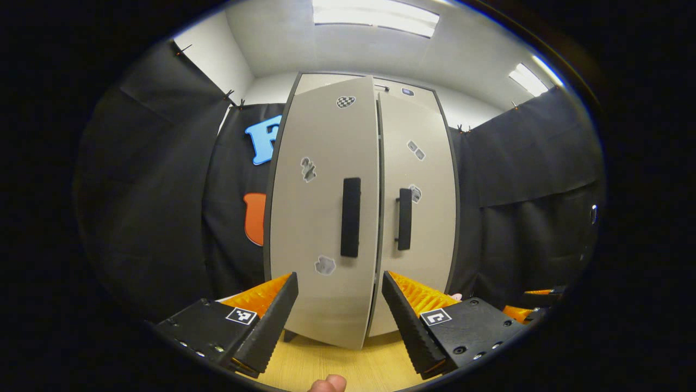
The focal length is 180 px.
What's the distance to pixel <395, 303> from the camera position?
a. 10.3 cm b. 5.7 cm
a.
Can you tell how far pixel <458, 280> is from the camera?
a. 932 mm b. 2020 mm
a.
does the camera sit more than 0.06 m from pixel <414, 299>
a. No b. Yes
b.
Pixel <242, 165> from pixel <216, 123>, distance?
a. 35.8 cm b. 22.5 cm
a.
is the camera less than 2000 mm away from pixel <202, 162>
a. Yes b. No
a.
